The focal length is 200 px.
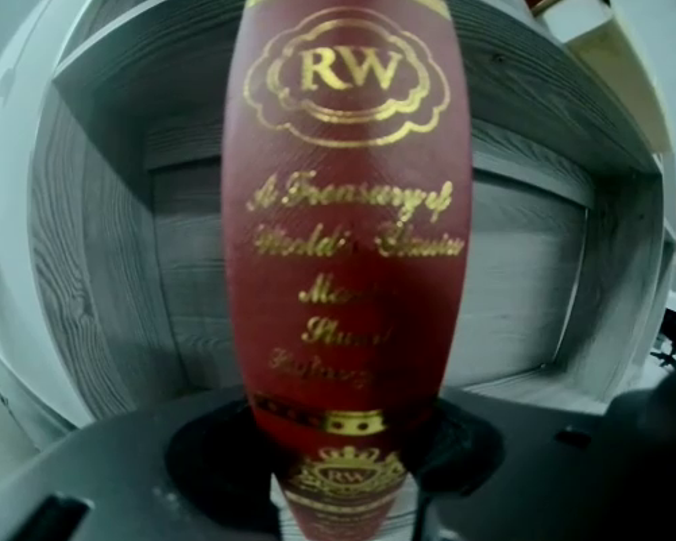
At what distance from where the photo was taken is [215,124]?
15.0 centimetres

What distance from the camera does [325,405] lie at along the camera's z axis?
51 mm

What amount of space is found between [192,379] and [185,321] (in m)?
0.088

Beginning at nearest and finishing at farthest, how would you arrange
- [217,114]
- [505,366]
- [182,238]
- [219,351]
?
[217,114] → [182,238] → [219,351] → [505,366]

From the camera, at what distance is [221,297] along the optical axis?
0.199 m

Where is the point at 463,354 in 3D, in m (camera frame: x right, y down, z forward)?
(0.164, 0.109, 0.228)

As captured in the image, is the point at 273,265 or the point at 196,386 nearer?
the point at 273,265

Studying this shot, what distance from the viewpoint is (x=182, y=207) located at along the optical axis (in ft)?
0.584

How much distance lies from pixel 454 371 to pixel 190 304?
338 mm

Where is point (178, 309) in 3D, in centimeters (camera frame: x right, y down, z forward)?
(-18.4, 4.3, 19.9)

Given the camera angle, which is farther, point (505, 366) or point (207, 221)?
point (505, 366)

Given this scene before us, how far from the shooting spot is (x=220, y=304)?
201mm

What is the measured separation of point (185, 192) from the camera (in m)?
0.175

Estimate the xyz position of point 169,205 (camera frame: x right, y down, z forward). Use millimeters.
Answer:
(-178, -70, 176)

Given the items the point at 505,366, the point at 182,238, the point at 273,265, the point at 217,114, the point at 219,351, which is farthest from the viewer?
the point at 505,366

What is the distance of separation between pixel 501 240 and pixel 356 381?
251mm

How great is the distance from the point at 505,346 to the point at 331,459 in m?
0.299

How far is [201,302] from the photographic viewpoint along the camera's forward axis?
7.84 inches

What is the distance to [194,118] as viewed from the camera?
0.145 m

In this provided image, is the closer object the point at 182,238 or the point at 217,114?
the point at 217,114

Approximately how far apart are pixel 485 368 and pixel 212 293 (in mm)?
366

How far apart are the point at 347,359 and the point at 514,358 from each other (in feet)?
1.125

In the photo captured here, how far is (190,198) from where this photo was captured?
0.581 feet
